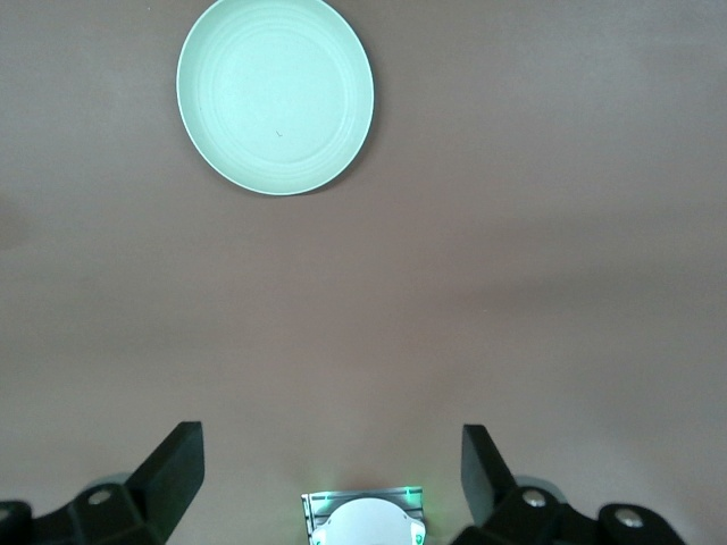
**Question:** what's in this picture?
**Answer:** a pale mint plate sits on a plain brownish-grey surface, with two black gripper fingers and a white rounded object with green-lit edges at the bottom.

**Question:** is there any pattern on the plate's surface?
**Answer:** yes, it has faint concentric rings on it.

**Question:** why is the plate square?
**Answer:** it isn't square, the plate is round.

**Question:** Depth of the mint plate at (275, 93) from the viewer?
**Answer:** 52.4 cm

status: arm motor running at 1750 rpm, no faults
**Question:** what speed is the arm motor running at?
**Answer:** 1750 rpm

